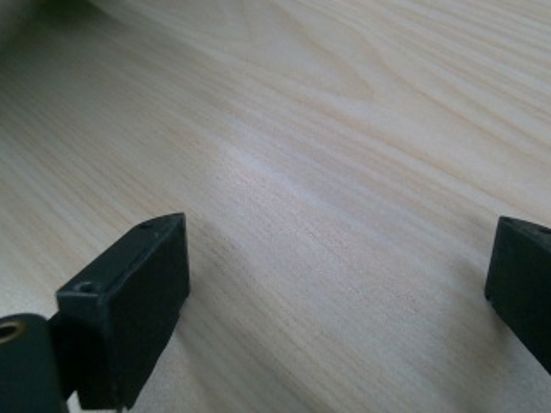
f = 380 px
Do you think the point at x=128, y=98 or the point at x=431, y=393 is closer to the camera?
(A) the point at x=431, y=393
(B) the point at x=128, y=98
A
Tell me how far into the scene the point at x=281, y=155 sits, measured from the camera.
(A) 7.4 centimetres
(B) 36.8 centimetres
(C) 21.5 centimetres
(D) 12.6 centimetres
D
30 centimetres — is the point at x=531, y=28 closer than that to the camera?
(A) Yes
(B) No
A
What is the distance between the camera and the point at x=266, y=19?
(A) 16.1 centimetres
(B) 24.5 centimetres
A
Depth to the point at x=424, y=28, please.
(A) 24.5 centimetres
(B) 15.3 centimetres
B
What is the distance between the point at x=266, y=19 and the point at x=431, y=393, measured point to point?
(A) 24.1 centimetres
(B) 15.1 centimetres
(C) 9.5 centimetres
B
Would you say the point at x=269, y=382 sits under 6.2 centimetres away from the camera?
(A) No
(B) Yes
A
